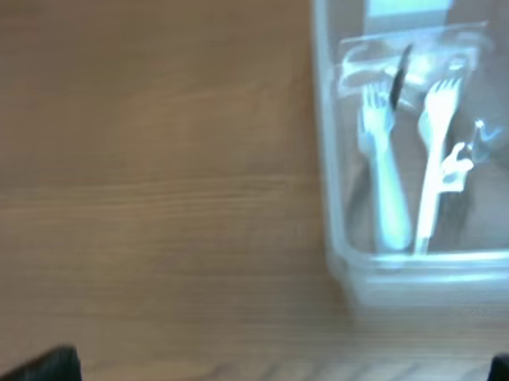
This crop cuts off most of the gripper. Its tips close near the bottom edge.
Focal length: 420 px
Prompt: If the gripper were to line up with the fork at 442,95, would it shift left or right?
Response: right

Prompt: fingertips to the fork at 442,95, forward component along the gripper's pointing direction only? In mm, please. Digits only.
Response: 325

